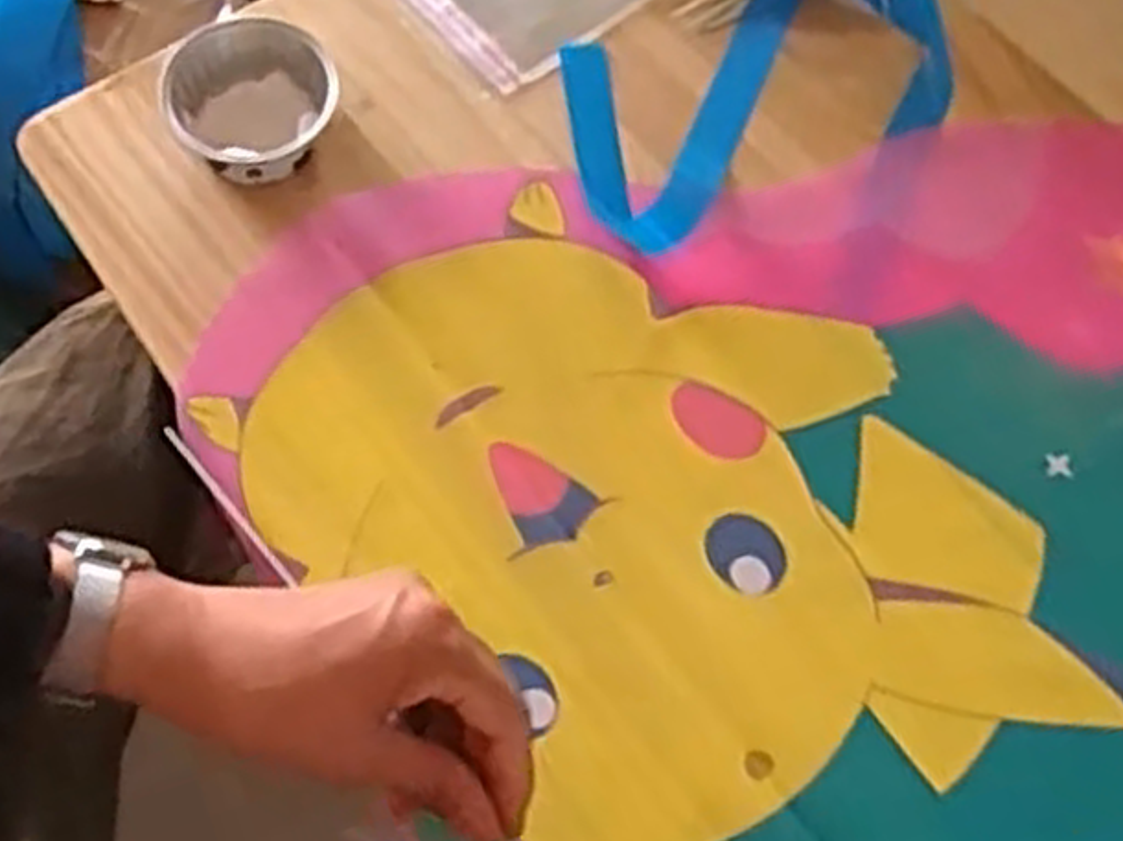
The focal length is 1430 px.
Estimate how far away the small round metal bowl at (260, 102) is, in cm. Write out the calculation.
Opposite edges: (159, 94), (340, 94)
Physical size ≈ 8.8 cm
Size in the image = 340 - 159 = 181 px
Depth = focal length × physical size / size in the image = 1430 × 8.8 / 181 = 69.5 cm
